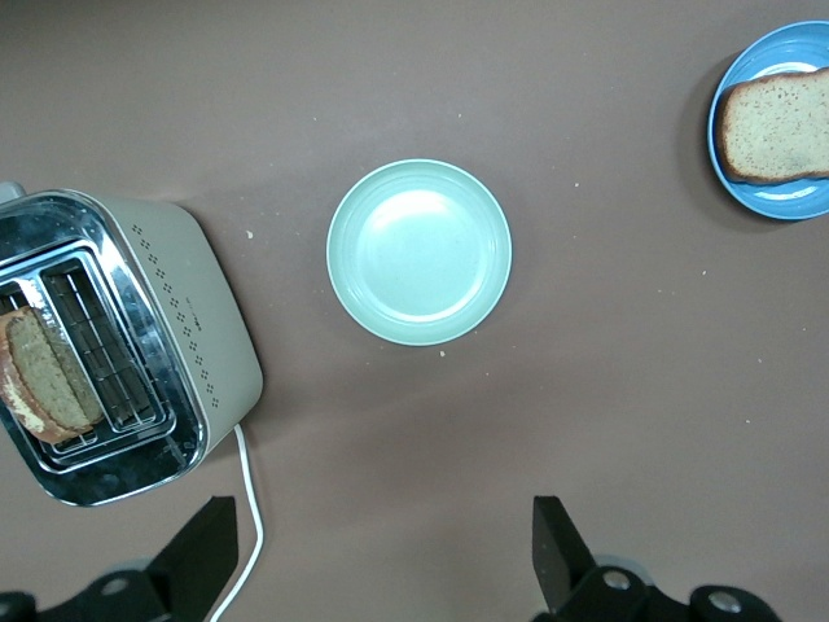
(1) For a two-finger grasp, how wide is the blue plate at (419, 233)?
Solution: Something like 0.198 m.
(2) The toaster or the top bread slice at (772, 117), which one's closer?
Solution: Closer: the toaster
